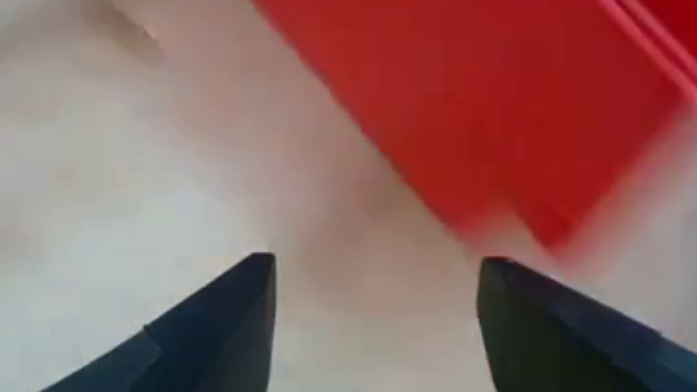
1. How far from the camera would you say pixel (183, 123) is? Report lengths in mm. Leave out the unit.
204
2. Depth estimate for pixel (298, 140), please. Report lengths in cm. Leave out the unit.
21.7
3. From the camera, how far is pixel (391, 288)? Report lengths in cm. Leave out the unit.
20.9
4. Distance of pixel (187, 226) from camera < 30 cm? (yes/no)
Yes
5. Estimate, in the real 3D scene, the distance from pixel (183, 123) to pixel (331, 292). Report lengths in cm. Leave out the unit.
7.3
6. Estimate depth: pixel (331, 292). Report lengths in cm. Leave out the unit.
20.2
